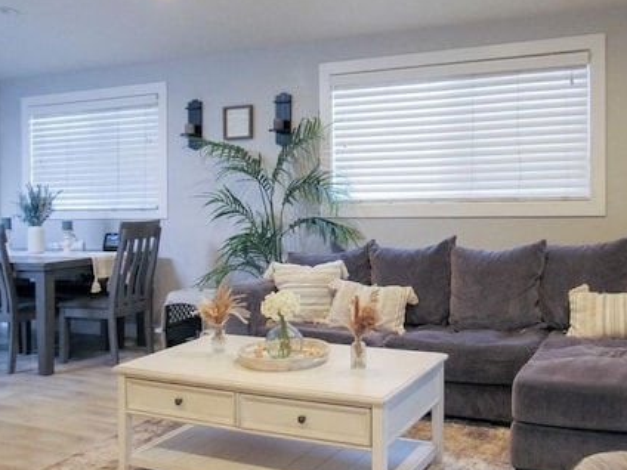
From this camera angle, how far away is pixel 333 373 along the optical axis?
252 centimetres

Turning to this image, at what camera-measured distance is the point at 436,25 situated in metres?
4.25

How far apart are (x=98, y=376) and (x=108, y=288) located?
64 centimetres

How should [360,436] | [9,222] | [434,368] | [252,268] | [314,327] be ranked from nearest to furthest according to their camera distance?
[360,436] < [434,368] < [314,327] < [252,268] < [9,222]

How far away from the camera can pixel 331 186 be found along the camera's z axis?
15.4ft

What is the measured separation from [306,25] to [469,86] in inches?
47.4

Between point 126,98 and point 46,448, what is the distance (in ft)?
10.8

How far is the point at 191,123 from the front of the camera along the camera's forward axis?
5227 mm

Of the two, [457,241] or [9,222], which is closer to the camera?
[457,241]

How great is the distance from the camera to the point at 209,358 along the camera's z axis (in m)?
2.84

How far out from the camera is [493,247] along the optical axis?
4.15m

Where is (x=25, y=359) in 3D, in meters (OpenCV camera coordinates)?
(-2.14, 0.93, 5.03)

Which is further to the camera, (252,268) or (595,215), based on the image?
(252,268)

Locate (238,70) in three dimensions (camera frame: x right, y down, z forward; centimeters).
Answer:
(-57, -128, 505)

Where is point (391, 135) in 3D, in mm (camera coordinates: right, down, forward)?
(552, -707, 4515)

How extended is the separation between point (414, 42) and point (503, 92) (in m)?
0.72

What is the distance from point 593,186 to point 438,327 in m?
1.31

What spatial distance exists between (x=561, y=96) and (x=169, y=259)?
332 cm

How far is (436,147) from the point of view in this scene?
436cm

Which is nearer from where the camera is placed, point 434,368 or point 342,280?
point 434,368

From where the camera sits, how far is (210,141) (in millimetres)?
5136

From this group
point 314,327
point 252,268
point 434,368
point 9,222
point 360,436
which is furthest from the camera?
point 9,222

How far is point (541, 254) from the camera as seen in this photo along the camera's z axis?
3606 millimetres
